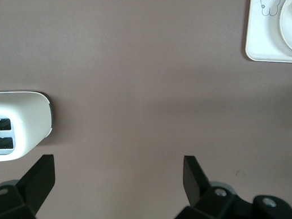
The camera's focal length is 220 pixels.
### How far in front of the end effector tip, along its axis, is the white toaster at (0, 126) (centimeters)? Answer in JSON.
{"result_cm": 32.1}

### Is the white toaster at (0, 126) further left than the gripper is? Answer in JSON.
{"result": true}

